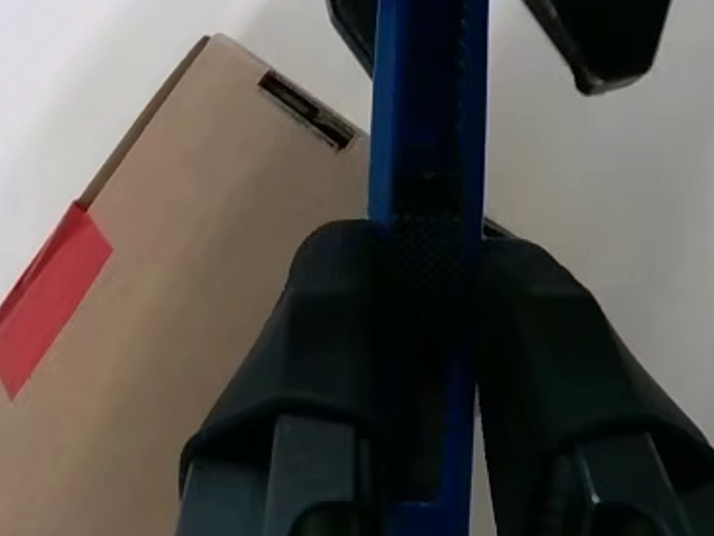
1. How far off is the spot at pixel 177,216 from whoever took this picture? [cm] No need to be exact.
Around 15 cm.
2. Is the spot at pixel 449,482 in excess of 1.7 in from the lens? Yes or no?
Yes.
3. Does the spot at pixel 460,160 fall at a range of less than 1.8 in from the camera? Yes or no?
No.
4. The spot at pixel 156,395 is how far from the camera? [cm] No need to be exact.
Around 14 cm.
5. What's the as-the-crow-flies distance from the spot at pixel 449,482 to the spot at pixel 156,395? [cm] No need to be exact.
Around 7 cm.
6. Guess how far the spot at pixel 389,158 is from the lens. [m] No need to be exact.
Around 0.10 m.
